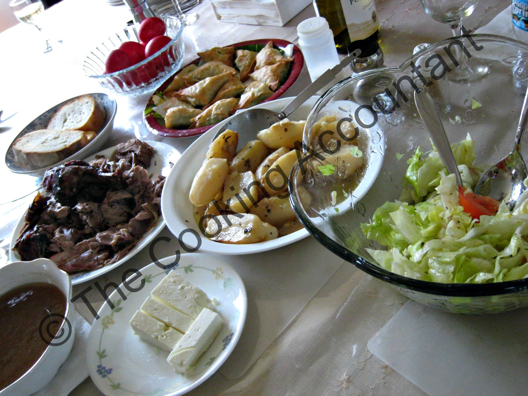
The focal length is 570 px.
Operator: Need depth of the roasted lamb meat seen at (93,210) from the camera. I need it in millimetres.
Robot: I'd say 774 millimetres.
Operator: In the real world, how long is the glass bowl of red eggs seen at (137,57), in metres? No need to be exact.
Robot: Somewhere around 0.19 metres.
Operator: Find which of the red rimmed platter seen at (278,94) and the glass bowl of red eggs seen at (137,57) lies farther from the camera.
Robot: The glass bowl of red eggs is more distant.
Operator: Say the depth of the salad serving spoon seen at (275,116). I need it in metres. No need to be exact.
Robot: It's 0.79 metres away.
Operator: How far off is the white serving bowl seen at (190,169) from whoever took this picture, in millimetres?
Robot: Looks like 771 millimetres.
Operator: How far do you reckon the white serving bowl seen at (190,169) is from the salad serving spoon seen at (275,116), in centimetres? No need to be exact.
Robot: Best guess: 14 centimetres.
